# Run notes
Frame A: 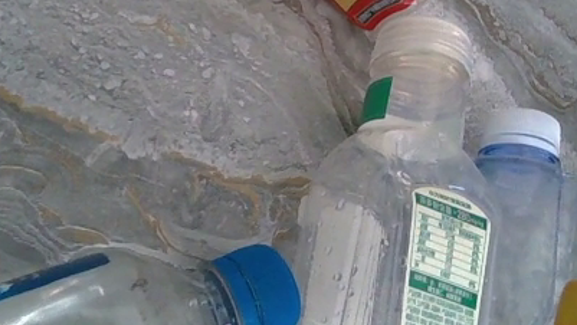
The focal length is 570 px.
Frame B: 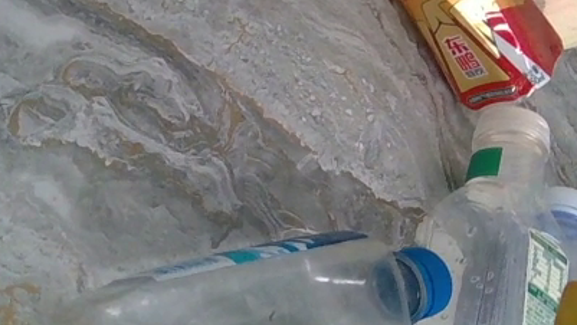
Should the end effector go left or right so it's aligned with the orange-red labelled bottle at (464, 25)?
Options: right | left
right

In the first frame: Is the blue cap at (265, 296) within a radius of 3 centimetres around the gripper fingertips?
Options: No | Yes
No

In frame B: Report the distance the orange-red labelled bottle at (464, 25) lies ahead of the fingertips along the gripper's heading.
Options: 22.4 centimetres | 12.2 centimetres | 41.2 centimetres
22.4 centimetres

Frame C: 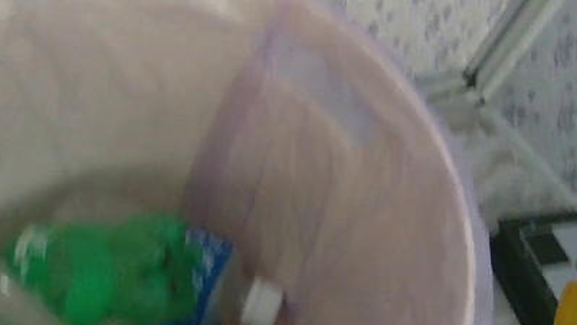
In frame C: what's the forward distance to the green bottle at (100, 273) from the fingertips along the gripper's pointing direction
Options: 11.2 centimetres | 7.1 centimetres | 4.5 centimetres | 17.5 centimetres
17.5 centimetres

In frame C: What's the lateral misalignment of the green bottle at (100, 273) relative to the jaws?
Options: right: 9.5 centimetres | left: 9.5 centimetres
left: 9.5 centimetres

